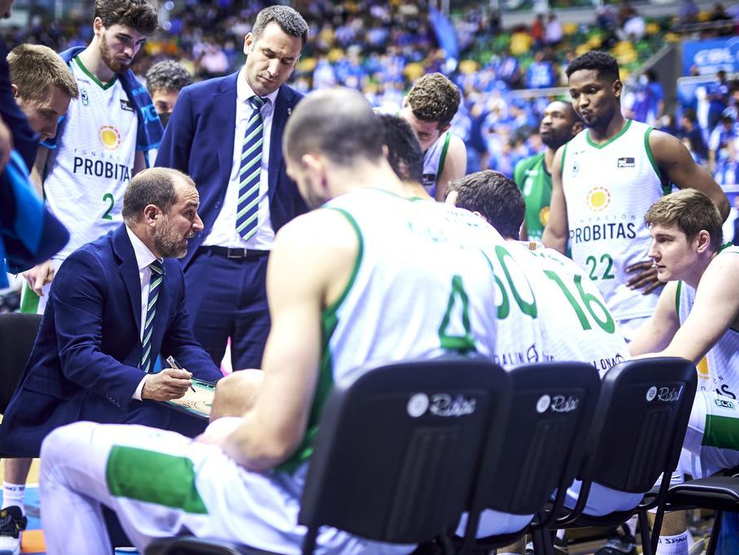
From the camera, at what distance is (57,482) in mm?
2275

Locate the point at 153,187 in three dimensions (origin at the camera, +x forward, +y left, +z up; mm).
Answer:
(3461, 728, 302)

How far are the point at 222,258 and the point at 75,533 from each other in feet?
6.14

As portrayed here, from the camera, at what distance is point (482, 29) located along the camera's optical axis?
22978 mm

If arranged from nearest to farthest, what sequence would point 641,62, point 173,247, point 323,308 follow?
point 323,308 → point 173,247 → point 641,62

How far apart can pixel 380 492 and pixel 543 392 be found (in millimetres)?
601

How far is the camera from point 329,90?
2131 millimetres

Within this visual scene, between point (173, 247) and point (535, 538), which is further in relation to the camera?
point (173, 247)

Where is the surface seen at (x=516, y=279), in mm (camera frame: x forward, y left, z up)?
(2894, -414, -7)

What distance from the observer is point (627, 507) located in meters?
2.95

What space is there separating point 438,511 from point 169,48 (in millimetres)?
24692

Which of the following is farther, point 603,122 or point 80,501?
point 603,122

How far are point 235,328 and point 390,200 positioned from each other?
2035mm

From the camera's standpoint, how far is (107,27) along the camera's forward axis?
4354 millimetres

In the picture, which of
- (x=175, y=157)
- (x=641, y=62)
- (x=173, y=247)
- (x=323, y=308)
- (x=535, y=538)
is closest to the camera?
(x=323, y=308)

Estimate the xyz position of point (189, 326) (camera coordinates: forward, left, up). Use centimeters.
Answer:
(376, 66, -18)

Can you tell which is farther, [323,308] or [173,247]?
[173,247]

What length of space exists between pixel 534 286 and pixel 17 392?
166 centimetres

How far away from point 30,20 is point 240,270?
23873 millimetres

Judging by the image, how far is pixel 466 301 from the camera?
210 cm

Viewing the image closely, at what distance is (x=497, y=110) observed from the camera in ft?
56.5

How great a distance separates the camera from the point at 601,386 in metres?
2.65

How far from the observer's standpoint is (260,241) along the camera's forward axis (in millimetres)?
3997
